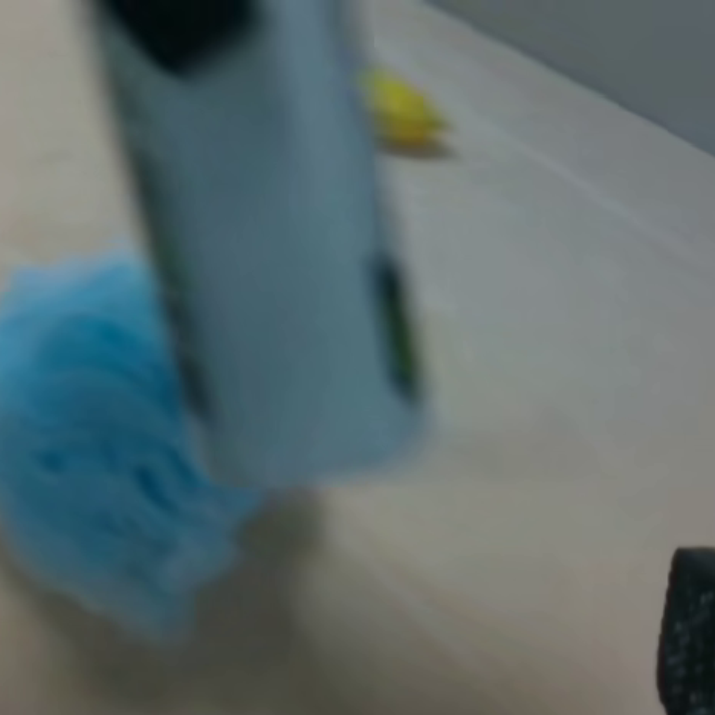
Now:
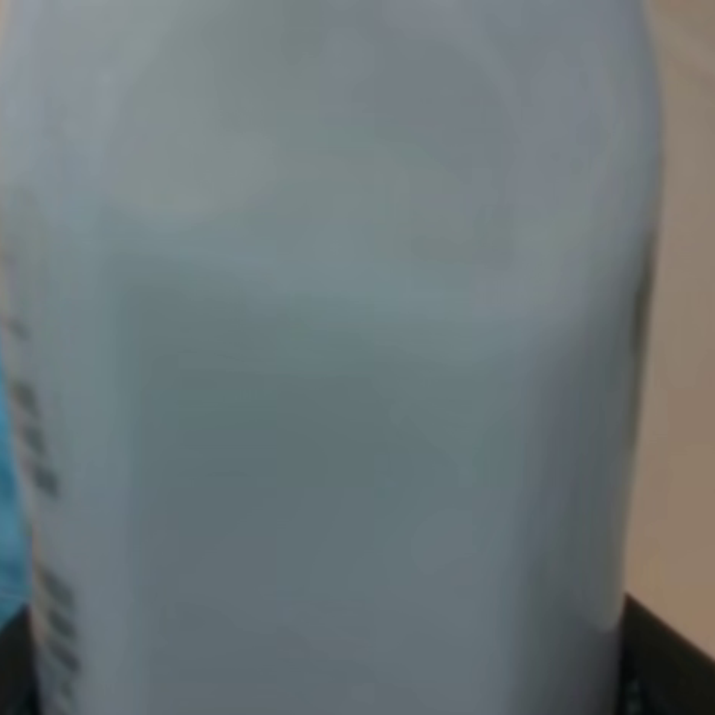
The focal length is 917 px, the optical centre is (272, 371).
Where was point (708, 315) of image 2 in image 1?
[665, 398]
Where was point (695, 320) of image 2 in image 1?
[656, 400]
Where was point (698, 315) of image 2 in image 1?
[658, 398]
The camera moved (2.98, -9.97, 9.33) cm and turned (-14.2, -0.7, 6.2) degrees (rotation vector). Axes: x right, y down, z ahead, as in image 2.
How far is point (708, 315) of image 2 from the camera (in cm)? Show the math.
In image 1: (665, 398)
Lens distortion: small
Without the rotation = (665, 398) rotated by (14.2, 0.7, -6.2) degrees = (678, 122)
Shift in y = 122 - 315 = -193 px
Pixels from centre = 122 - 371 = -249 px
Depth = (focal length * move down - pixels from centre * move ahead) / shift = (917 * (-9.97) - (-249) * 9.33) / (-193) = (-9142.49 - (-2323.17)) / (-193) = -6819.32 / (-193) = 35.3 cm
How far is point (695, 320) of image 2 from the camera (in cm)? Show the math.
In image 1: (656, 400)
Lens distortion: small
Without the rotation = (656, 400) rotated by (14.2, 0.7, -6.2) degrees = (669, 125)
Shift in y = 125 - 320 = -195 px
Pixels from centre = 125 - 371 = -246 px
Depth = (focal length * move down - pixels from centre * move ahead) / shift = (917 * (-9.97) - (-246) * 9.33) / (-195) = (-9142.49 - (-2295.18)) / (-195) = -6847.31 / (-195) = 35.1 cm
